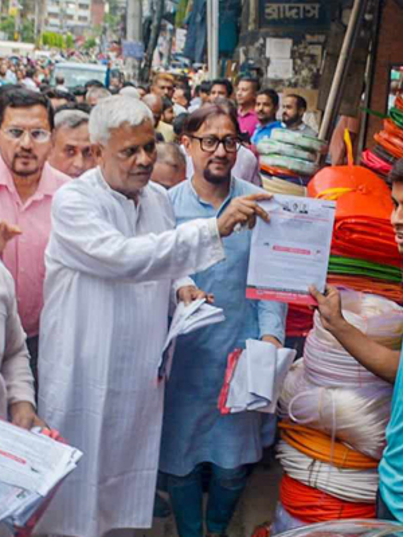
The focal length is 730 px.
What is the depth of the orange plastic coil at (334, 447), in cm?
298.4
